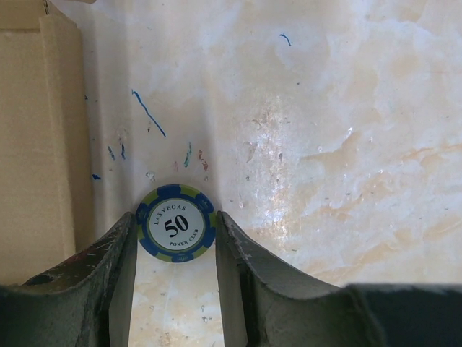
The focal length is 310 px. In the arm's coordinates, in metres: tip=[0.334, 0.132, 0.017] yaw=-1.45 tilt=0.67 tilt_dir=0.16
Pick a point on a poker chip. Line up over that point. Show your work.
Poker chip: at (175, 212)
Where the gripper would land: (178, 218)
Gap right in the picture ≈ -0.002 m
Gap up in the picture ≈ 0.003 m
Picture right, in the arm's axes = (cos(yaw), sin(yaw)) = (cos(-1.45), sin(-1.45)) = (0.121, -0.993)
Picture up, in the arm's axes = (-sin(yaw), cos(yaw)) = (0.993, 0.121)
Move = gap right · picture right + gap up · picture up = -0.002 · (0.121, -0.993) + 0.003 · (0.993, 0.121) = (0.003, 0.002) m
New position = tip + move = (0.334, 0.132) + (0.003, 0.002) = (0.337, 0.134) m
Distance to move = √(0.003² + 0.002²) = 0.004 m
Already lined up (within 0.02 m)? 0.004 < 0.02, so yes
